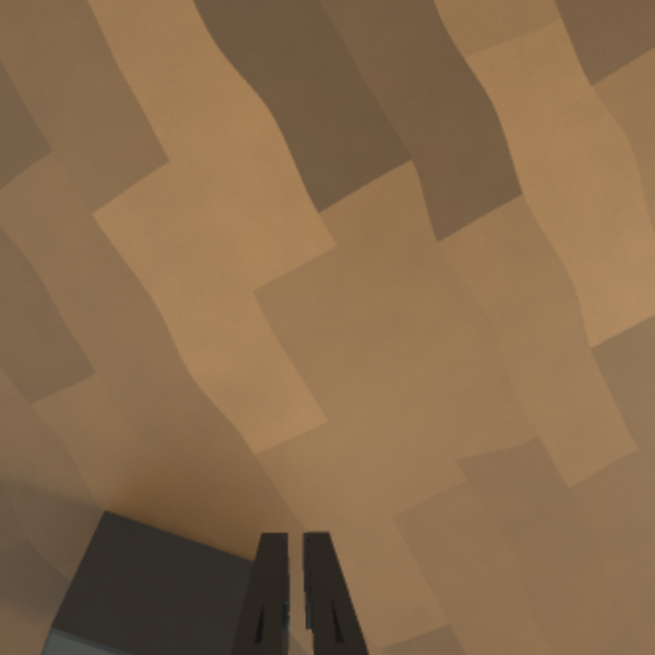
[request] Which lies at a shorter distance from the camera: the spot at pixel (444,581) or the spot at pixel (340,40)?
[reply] The spot at pixel (340,40).
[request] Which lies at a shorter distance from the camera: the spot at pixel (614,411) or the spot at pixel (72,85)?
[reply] The spot at pixel (72,85).
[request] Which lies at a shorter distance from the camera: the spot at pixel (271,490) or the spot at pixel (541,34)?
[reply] The spot at pixel (541,34).
